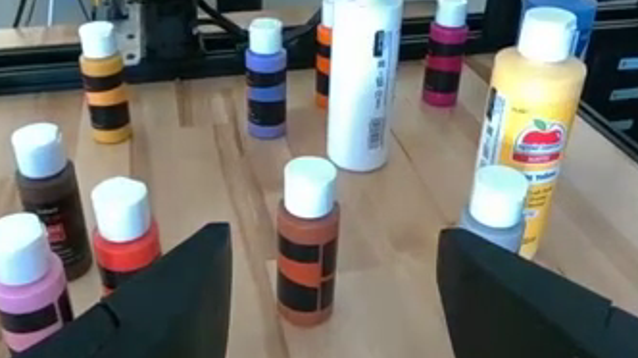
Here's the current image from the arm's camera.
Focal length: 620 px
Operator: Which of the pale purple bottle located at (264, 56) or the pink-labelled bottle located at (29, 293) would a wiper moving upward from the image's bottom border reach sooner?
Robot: the pink-labelled bottle
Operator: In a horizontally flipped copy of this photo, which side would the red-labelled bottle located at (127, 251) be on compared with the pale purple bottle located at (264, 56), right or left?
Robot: right
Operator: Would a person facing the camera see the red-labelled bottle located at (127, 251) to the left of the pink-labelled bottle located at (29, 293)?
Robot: yes
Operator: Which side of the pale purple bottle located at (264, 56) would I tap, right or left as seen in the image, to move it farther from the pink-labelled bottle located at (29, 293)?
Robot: left
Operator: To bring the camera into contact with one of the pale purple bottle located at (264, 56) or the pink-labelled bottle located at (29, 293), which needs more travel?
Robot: the pale purple bottle
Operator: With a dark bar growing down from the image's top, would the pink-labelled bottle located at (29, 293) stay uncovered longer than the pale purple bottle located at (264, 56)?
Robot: yes
